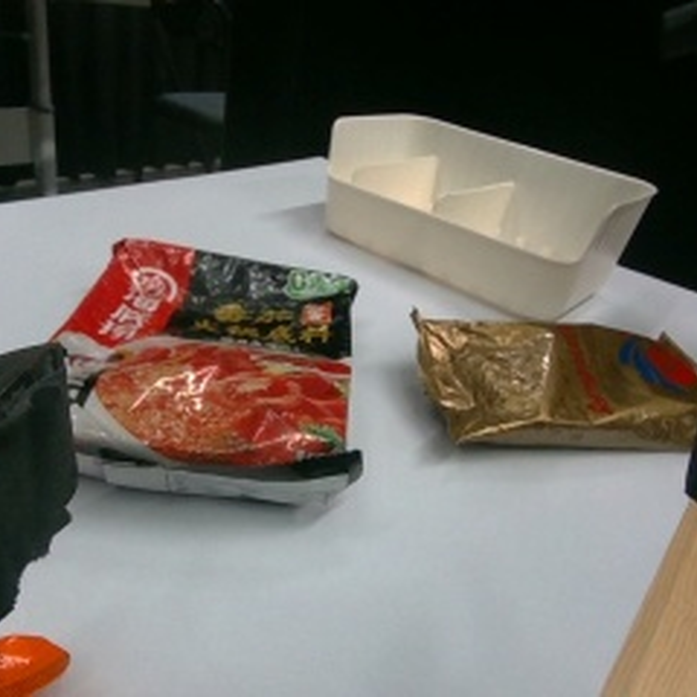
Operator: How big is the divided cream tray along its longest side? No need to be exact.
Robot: about 9 inches
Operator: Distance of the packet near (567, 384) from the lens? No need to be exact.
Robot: about 13 inches
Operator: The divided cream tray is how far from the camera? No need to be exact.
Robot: about 21 inches
